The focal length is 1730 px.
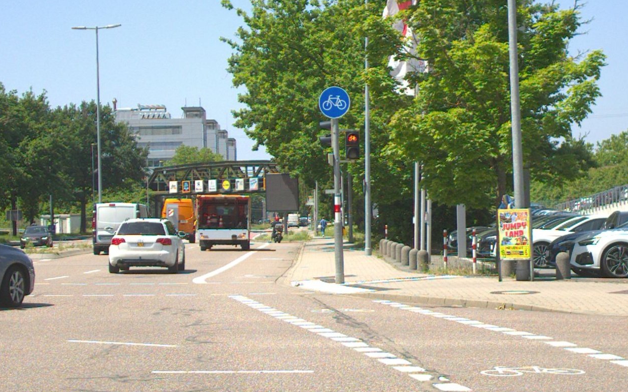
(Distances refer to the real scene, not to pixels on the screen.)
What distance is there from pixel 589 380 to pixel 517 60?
62.3 ft

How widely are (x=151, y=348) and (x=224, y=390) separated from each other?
13.1ft

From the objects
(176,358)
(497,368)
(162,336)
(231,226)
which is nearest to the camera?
(497,368)

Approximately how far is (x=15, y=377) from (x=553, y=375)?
4562 mm

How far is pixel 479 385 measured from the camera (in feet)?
45.7

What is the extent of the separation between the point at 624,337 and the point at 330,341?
3.13m

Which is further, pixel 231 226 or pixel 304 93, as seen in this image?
pixel 231 226

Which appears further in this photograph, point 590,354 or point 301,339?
point 301,339

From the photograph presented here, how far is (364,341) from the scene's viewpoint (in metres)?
18.2

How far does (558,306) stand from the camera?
2434cm

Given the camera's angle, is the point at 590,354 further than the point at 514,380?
Yes

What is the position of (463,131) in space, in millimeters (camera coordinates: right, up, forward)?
(2791, 1200, 32174)

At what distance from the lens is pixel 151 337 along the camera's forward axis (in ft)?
62.7

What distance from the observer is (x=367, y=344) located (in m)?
17.8

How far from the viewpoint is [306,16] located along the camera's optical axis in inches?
2600

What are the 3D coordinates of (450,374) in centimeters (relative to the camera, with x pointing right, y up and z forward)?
(116, -151, 1467)

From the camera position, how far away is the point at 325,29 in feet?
213

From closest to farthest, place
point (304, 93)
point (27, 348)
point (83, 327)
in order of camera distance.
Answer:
point (27, 348), point (83, 327), point (304, 93)

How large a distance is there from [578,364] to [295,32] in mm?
51097

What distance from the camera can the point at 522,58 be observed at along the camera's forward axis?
3240 centimetres

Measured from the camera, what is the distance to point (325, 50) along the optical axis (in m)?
65.6

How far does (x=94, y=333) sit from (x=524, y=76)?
16.6 m

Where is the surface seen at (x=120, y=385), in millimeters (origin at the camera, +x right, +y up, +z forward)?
(-1567, -1529, 13965)
